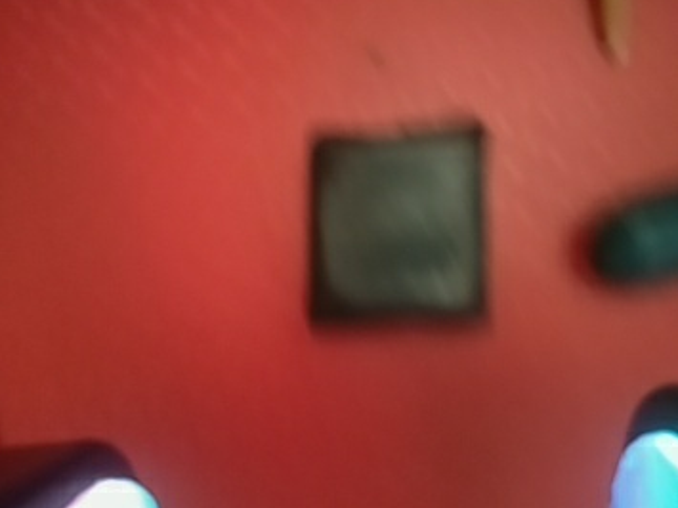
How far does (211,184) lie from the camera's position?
0.527ft

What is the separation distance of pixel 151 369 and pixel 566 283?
0.106 m

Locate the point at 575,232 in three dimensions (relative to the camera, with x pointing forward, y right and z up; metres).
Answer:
(0.150, 0.058, 0.005)

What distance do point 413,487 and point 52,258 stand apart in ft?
0.358

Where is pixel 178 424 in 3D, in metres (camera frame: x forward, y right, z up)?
(0.163, -0.041, -0.043)

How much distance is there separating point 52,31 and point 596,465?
0.580 feet

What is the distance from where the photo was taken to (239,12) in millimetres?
159

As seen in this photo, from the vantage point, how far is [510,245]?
15.2 centimetres

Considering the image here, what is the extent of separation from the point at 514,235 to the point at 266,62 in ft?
0.246

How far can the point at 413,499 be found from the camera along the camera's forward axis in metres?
0.156

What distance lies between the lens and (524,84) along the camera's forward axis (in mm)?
151

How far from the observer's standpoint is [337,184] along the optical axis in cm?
14.1

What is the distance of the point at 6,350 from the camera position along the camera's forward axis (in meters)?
0.168

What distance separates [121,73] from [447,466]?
0.423 ft

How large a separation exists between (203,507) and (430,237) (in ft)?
0.299

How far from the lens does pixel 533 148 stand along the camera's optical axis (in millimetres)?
151

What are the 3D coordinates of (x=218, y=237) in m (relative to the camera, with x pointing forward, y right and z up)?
(0.161, -0.030, 0.004)

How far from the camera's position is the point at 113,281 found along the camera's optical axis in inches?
6.46
